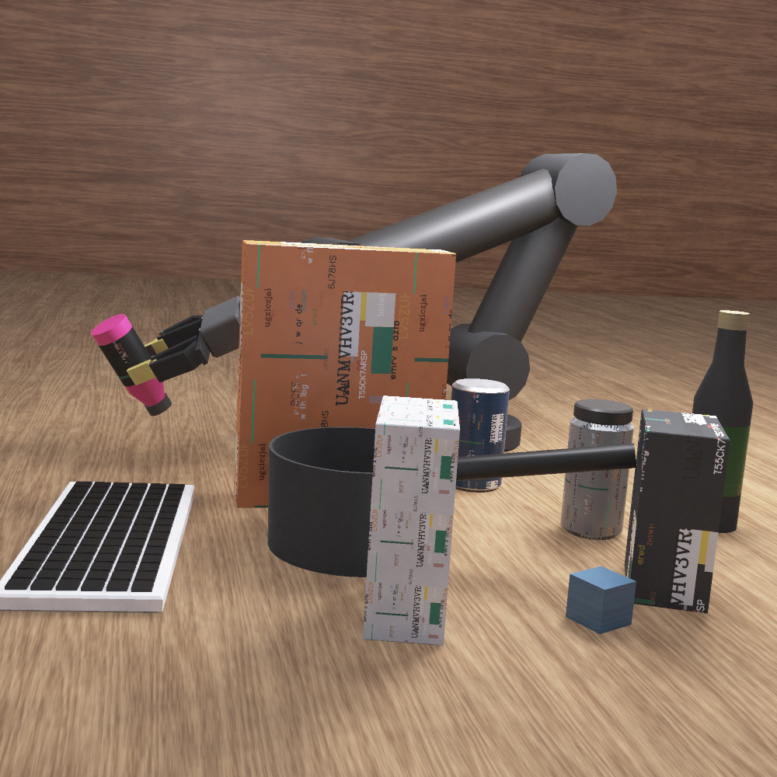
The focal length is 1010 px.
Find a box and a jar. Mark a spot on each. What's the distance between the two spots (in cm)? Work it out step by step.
Box: at (333, 341), depth: about 103.5 cm
Jar: at (597, 490), depth: about 100.3 cm
Offset in the image plane: about 30.4 cm
Depth offset = 103.5 - 100.3 = 3.2 cm
Total distance = sqrt(offset in the image plane^2 + depth offset^2) = sqrt(30.4^2 + 3.2^2) = 30.6 cm
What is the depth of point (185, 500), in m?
1.018
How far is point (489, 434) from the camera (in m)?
1.142
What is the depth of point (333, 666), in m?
0.715
